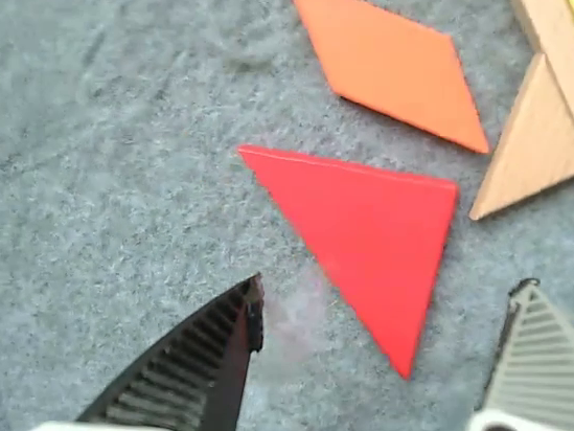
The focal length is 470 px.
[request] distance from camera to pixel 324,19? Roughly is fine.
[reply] 13 cm.
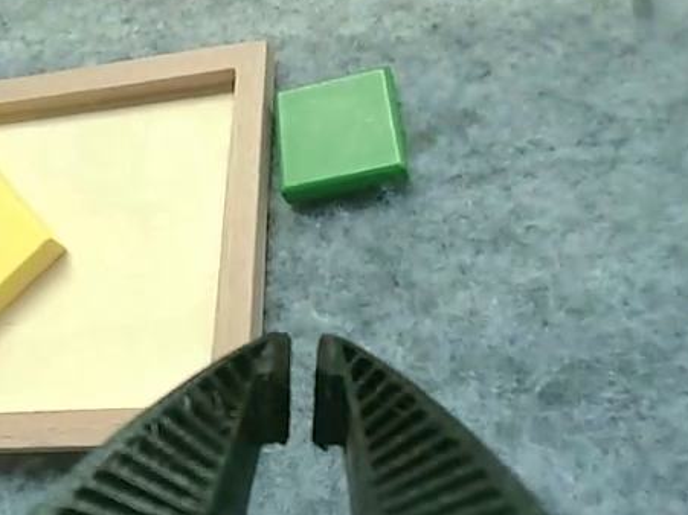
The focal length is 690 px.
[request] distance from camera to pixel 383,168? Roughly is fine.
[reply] 18 cm.
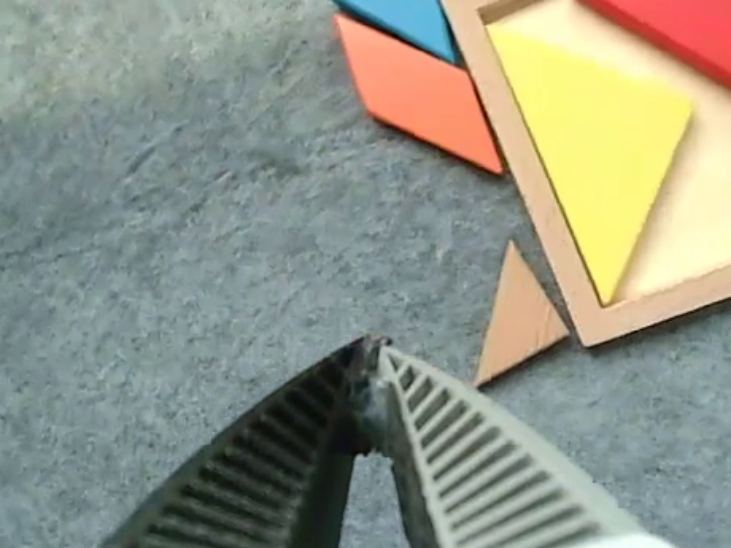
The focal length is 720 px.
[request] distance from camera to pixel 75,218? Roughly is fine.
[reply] 26 cm.
